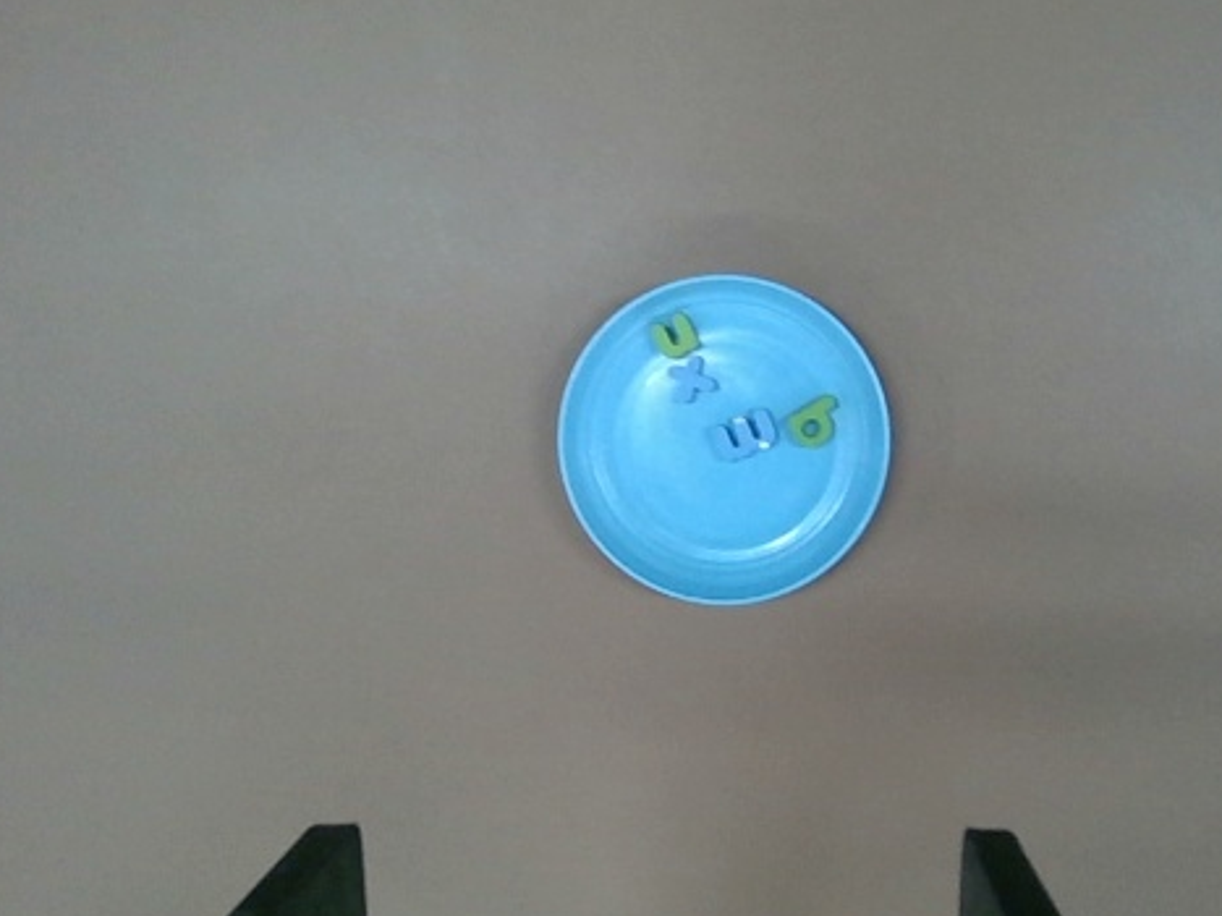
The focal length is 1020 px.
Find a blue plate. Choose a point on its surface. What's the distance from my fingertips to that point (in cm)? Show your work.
Where the fingertips would meet: pixel (661, 886), depth ≈ 16.4 cm
Blue plate: pixel (747, 553), depth ≈ 63.8 cm
Ahead = object depth - fingertip depth = 63.8 - 16.4 = 47.4 cm
Right of the fingertips ≈ 2.4 cm
Down from the fingertips ≈ -3.1 cm
Total distance = √(ahead² + right² + down²) = √(47.4² + 2.4² + (-3.1)²) = 47.6 cm
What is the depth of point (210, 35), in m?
0.61
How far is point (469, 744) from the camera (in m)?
0.68
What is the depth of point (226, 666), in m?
0.67
